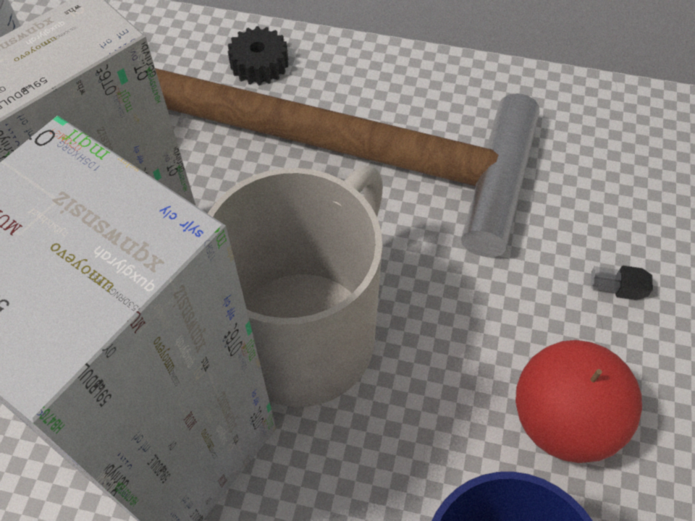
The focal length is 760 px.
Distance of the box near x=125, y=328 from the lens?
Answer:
214 millimeters.
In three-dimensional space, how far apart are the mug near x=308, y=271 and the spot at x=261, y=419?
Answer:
103 millimeters.
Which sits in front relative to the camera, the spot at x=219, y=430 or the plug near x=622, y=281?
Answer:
The spot at x=219, y=430.
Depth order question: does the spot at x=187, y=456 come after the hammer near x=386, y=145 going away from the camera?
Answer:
No.
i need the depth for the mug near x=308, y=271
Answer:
442 millimeters.
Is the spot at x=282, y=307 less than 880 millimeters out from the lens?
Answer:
Yes.
